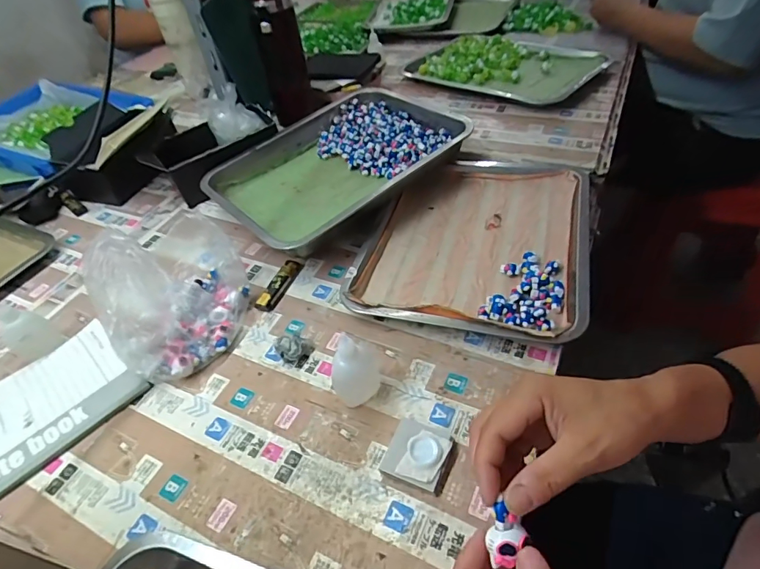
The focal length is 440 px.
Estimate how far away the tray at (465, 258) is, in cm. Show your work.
Endpoints: (341, 286), (589, 286)
Physical size: about 31.3 cm
Size in the image = 589 - 341 = 248 px
Distance = focal length * physical size / size in the image = 440 * 31.3 / 248 = 55.5 cm
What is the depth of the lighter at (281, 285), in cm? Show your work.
Endpoints: (297, 261), (260, 310)
Physical size: about 7.7 cm
Size in the image = sqrt((297 - 260)^2 + (310 - 261)^2) = 61 px
Distance = focal length * physical size / size in the image = 440 * 7.7 / 61 = 55.5 cm
